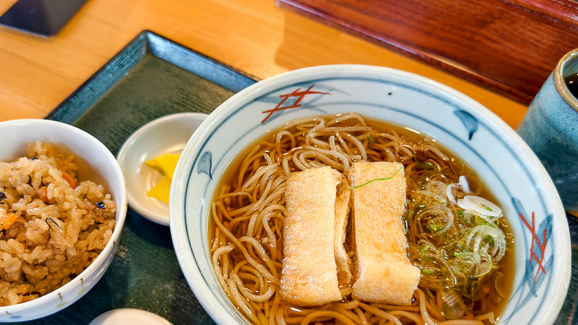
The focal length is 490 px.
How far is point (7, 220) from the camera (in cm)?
22.8
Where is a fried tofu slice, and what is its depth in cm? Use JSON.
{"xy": [381, 234], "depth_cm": 22.9}
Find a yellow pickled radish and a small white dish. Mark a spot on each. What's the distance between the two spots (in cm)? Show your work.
Yellow pickled radish: at (166, 171), depth ≈ 29.0 cm
Small white dish: at (150, 149), depth ≈ 30.8 cm
Difference across the image ≈ 2.0 cm
Depth difference = 30.8 - 29.0 = 1.8 cm
Total distance = √(difference across the image² + depth difference²) = √(2.0² + 1.8²) = 2.7 cm
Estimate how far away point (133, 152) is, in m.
0.298
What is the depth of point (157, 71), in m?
0.337
